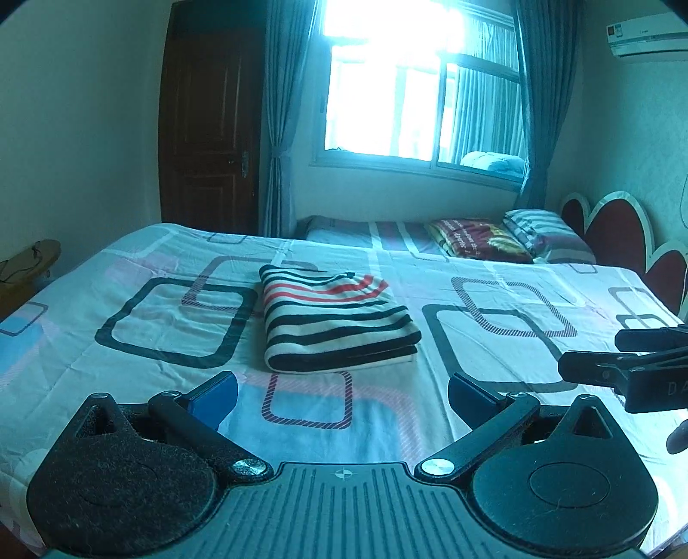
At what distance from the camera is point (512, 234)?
6.449 feet

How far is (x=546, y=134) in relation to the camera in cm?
186.4

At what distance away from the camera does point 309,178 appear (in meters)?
2.141

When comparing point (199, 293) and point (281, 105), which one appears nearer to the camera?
point (199, 293)

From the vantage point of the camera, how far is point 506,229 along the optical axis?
6.648ft

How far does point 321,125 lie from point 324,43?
638mm

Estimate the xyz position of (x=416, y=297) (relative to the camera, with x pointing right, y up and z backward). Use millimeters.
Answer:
(165, -3, -705)

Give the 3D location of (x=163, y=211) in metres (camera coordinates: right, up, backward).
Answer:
(-1.422, 0.672, -2.222)

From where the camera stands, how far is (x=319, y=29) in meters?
1.676

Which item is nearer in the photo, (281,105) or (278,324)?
(278,324)

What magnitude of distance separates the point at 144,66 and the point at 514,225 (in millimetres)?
2890

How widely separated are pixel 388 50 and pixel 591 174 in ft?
5.825

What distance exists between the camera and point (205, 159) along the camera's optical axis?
2.067 meters

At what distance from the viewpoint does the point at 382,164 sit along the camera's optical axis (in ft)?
6.982

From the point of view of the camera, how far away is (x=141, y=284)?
0.656 m

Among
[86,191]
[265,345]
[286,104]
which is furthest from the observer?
[286,104]

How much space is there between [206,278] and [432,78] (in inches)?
86.86

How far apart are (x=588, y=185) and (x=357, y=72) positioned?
1.932 metres

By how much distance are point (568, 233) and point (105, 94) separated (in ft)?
10.257

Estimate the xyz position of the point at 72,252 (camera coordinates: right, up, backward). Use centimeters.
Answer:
(-163.9, 26.2, -143.0)

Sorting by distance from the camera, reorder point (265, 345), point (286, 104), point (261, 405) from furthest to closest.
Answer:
point (286, 104)
point (265, 345)
point (261, 405)

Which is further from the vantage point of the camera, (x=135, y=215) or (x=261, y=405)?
(x=135, y=215)

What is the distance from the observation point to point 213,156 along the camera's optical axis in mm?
2063
